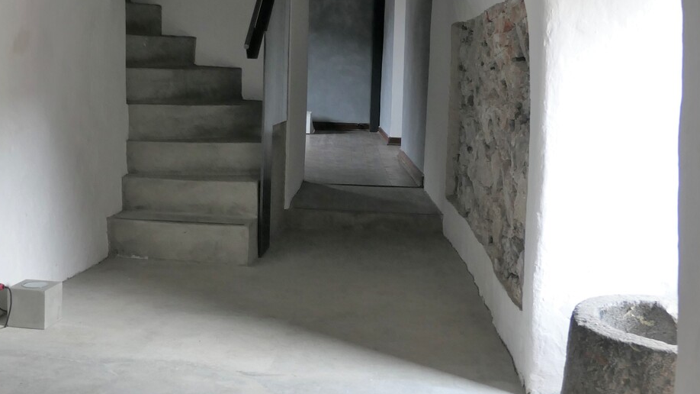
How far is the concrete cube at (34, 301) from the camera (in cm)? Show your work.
Endpoints: (10, 305), (62, 305)
Physical size ≈ 18.8 cm
Size in pixels = 62 − 10 = 52 px
Focal length ≈ 850 px
Depth = focal length × physical size / size in pixels = 850 × 18.8 / 52 = 307.3 cm
